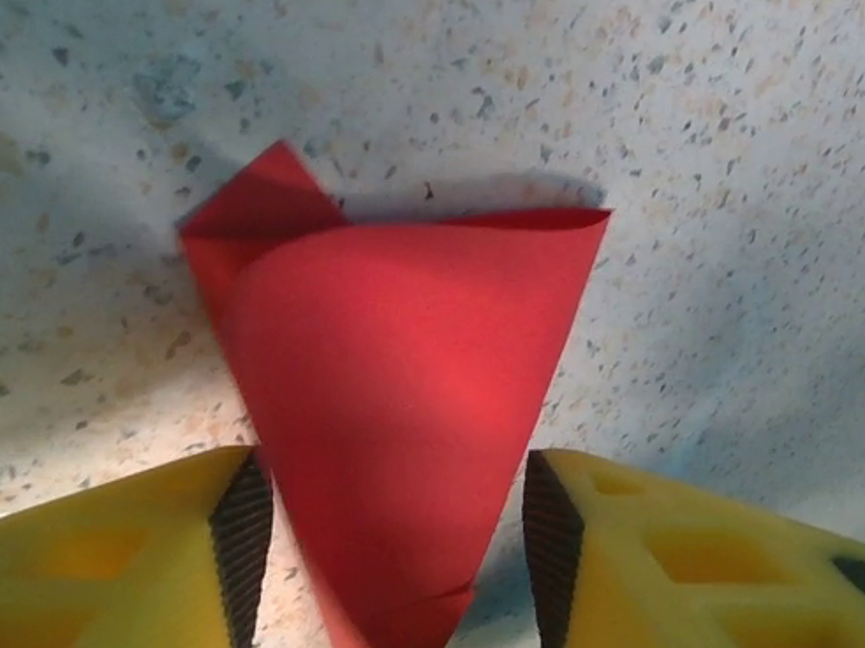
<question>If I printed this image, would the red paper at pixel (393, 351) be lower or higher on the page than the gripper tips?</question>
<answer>Higher.</answer>
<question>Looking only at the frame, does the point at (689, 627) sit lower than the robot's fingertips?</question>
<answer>Yes.</answer>
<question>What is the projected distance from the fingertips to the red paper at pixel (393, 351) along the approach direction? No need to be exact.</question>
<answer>Approximately 2 cm.</answer>
